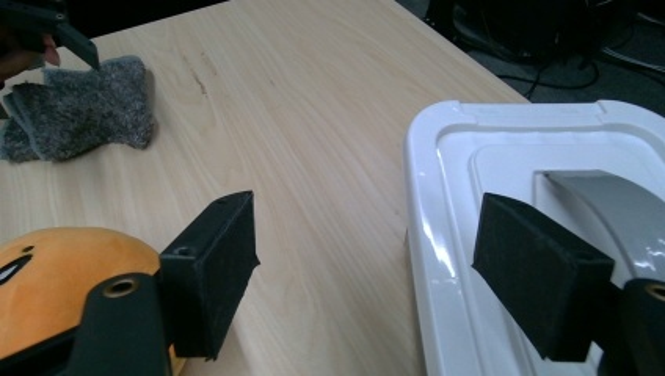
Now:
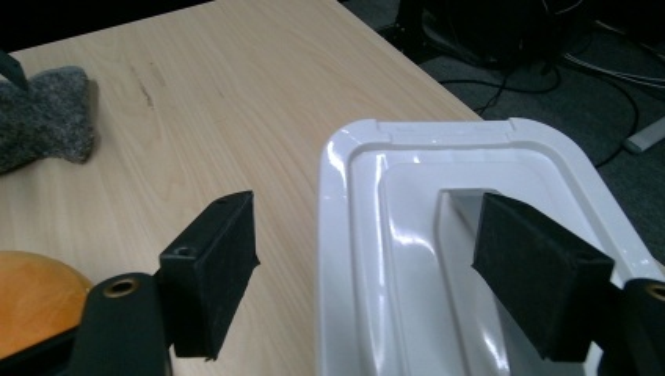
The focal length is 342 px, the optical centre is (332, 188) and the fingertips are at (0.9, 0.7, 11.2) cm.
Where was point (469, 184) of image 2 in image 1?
[565, 165]
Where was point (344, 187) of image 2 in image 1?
[435, 166]
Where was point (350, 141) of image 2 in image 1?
[436, 122]
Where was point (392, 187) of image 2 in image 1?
[484, 167]
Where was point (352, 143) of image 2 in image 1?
[438, 124]
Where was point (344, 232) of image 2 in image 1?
[440, 210]
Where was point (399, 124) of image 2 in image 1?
[483, 106]
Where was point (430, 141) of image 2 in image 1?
[517, 123]
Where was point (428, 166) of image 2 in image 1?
[518, 148]
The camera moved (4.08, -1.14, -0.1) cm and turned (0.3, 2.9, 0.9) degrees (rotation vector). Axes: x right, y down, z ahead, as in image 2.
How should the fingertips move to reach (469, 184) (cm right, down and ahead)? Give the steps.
Match in image 1: (565, 165)
Lens distortion: small
With the camera's turn undone = (565, 165) rotated by (-0.3, -2.9, -0.9) degrees = (540, 164)
Disparity in x = 540 - 469 = 71 px
Pixels from centre = 540 - 332 = 208 px
Depth = (focal length * move right - pixels from centre * move ahead) / disparity = (342 * 4.08 - 208 * (-0.1)) / 71 = (1395.36 - (-20.8)) / 71 = 1416.16 / 71 = 19.9 cm
Right of the camera = (x - centre x) * depth / focal length = (469 - 332) * 19.9 / 342 = 8.0 cm
Down from the camera = (y - centre y) * depth / focal length = (184 - 188) * 19.9 / 342 = -0.2 cm
Offset = (right, down, depth) - fingertips = (8.0, -0.2, 19.9) - (0.9, 0.7, 11.2) = (7.1, -0.9, 8.7) cm
Is that point where the fingertips would close? no
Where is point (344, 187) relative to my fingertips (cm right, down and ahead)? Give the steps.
Match in image 1: (435, 166)
Lens distortion: small
With the camera's turn undone = (435, 166) rotated by (-0.3, -2.9, -0.9) degrees = (416, 167)
Disparity in x = 416 - 344 = 72 px
Pixels from centre = 416 - 332 = 84 px
Depth = (focal length * move right - pixels from centre * move ahead) / disparity = (342 * 4.08 - 84 * (-0.1)) / 72 = (1395.36 - (-8.4)) / 72 = 1403.76 / 72 = 19.5 cm
Right of the camera = (x - centre x) * depth / focal length = (344 - 332) * 19.5 / 342 = 0.7 cm
Down from the camera = (y - centre y) * depth / focal length = (187 - 188) * 19.5 / 342 = -0.1 cm
Offset = (right, down, depth) - fingertips = (0.7, -0.1, 19.5) - (0.9, 0.7, 11.2) = (-0.2, -0.8, 8.3) cm
Is that point where the fingertips would close? no
